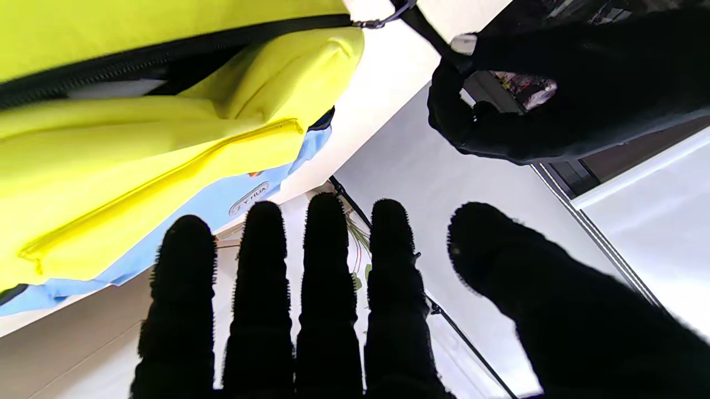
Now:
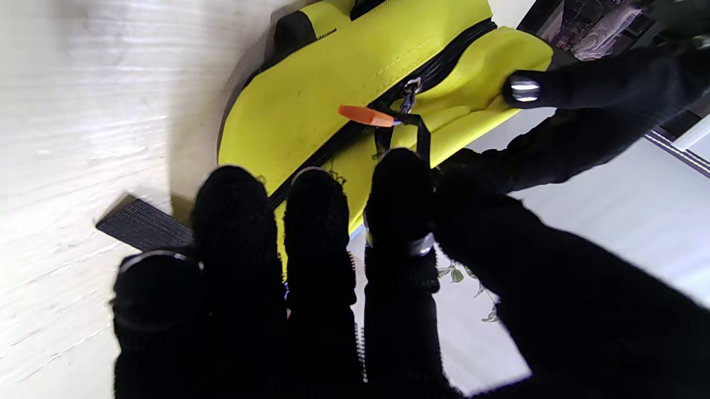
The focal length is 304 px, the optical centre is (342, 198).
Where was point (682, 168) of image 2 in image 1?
[574, 223]
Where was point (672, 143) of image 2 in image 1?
[570, 199]
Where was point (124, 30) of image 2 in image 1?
out of view
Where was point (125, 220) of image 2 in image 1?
out of view
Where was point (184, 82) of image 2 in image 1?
out of view
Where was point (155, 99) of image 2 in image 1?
out of view
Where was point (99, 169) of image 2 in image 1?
out of view
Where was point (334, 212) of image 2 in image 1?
moved
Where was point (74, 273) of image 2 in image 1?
out of view
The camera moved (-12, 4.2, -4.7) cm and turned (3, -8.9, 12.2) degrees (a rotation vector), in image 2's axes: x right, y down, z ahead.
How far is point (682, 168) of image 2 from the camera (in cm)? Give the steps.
In image 1: (574, 223)
Lens distortion: too large to triangulate
Depth by eye ≈ 83.8 cm
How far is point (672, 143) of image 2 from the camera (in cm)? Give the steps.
In image 1: (570, 199)
Lens distortion: too large to triangulate
Depth by eye ≈ 79.7 cm
